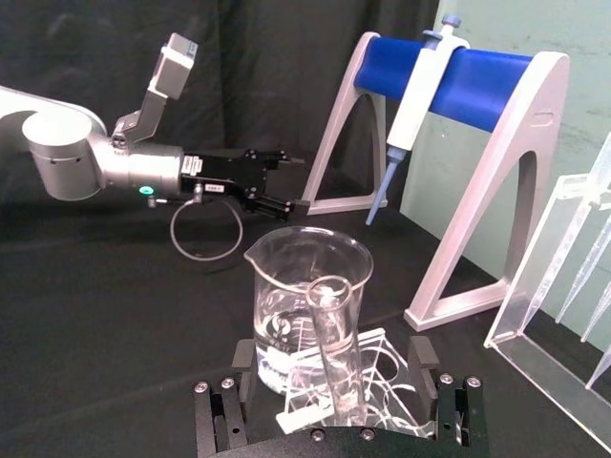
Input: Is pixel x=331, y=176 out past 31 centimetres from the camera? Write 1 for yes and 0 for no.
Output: 1
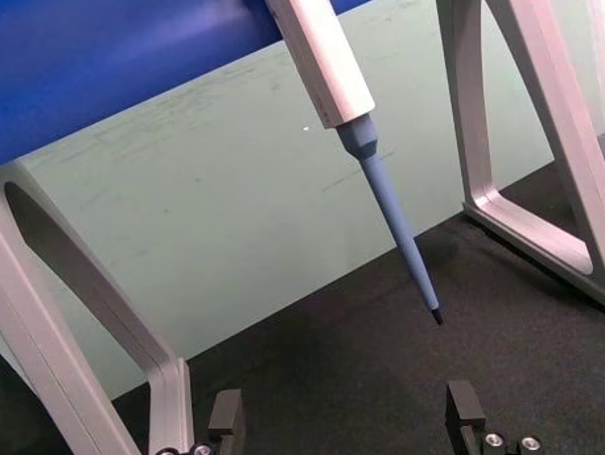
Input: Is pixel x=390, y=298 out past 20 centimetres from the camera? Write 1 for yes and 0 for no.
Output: 1
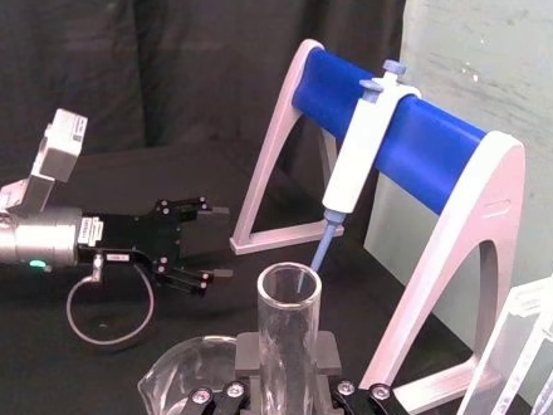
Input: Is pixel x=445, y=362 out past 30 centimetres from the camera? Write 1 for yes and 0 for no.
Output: 1
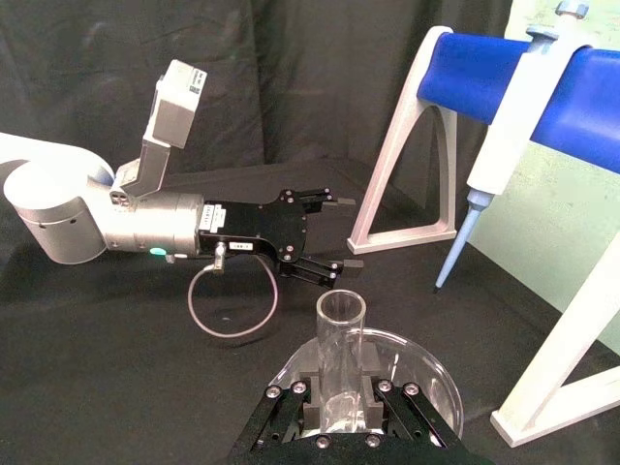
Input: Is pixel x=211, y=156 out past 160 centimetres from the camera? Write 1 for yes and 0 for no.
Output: 0
